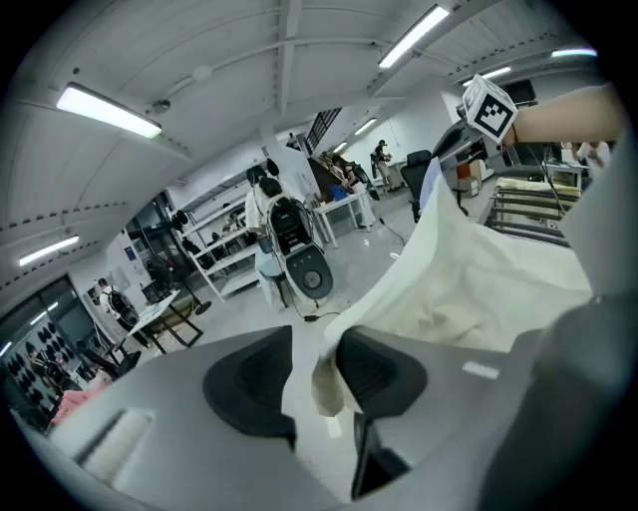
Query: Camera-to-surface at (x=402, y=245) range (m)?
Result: 1.92
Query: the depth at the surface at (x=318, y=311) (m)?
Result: 1.48
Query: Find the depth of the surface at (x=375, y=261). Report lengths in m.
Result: 1.86
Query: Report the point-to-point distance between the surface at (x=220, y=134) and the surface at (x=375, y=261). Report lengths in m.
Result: 3.43
